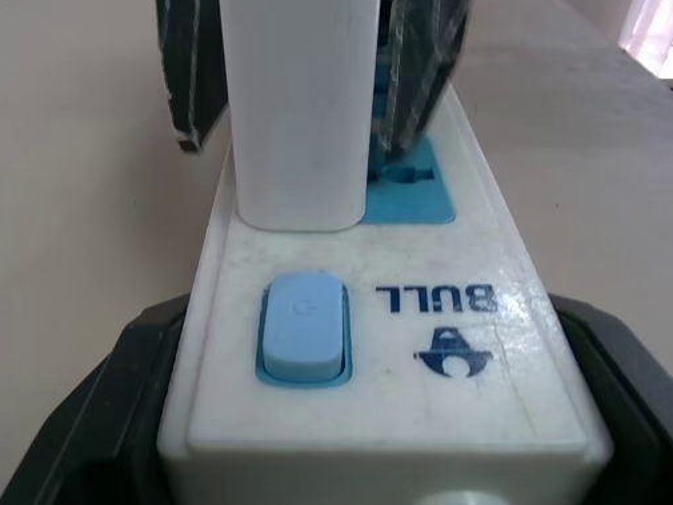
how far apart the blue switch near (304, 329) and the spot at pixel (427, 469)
0.023 metres.

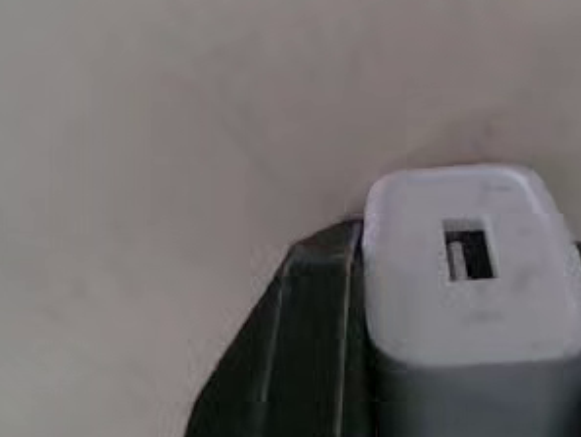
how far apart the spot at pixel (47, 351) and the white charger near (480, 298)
0.077 metres.

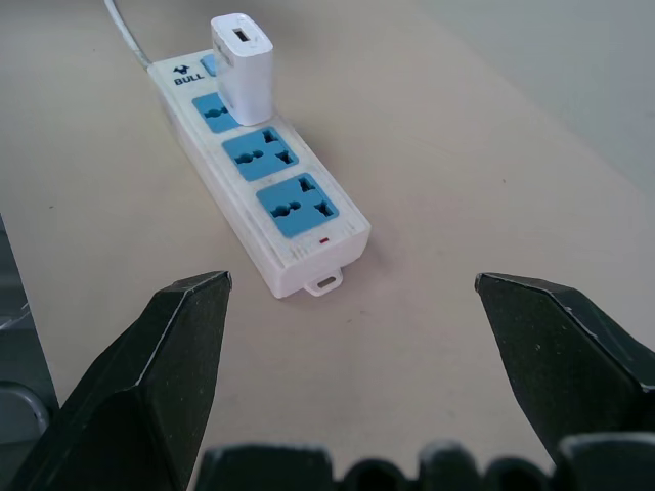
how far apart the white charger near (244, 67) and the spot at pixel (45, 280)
0.153 metres.

